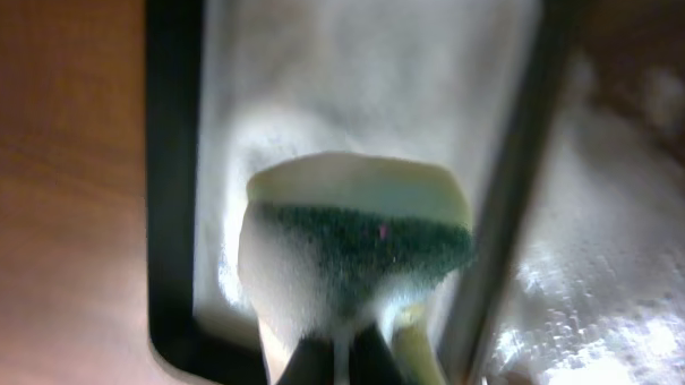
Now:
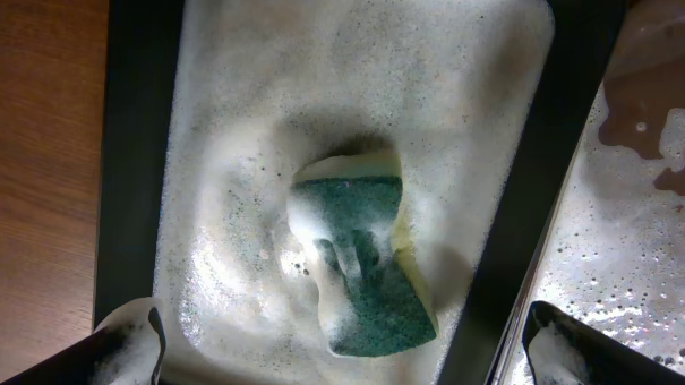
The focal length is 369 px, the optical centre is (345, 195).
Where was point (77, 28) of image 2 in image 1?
[120, 30]
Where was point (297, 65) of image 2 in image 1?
[304, 53]
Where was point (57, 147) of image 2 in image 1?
[109, 133]
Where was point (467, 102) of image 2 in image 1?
[458, 81]
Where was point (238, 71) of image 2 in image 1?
[254, 61]
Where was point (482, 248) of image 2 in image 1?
[476, 215]
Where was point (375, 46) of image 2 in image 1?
[373, 33]
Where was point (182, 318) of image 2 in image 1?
[218, 277]
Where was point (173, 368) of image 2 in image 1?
[212, 320]
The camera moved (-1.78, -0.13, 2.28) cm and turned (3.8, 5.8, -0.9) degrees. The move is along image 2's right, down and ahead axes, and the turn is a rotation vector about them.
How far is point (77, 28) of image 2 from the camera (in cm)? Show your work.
Match in image 1: (120, 30)
Lens distortion: small
Without the rotation = (120, 30) rotated by (-3.8, -5.8, 0.9) degrees = (75, 44)
Disparity in y = 44 - 28 = 16 px
Pixels from centre = 44 - 195 = -151 px
Depth = (focal length * move down - pixels from centre * move ahead) / disparity = (369 * (-0.13) - (-151) * 2.28) / 16 = (-47.97 - (-344.28)) / 16 = 296.31 / 16 = 18.5 cm
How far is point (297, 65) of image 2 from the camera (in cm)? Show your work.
Match in image 1: (304, 53)
Lens distortion: small
Without the rotation = (304, 53) rotated by (-3.8, -5.8, 0.9) degrees = (269, 78)
Disparity in x = 269 - 297 = -28 px
Pixels from centre = 269 - 345 = -76 px
Depth = (focal length * move right - pixels from centre * move ahead) / disparity = (369 * (-1.78) - (-76) * 2.28) / (-28) = (-656.82 - (-173.28)) / (-28) = -483.54 / (-28) = 17.3 cm
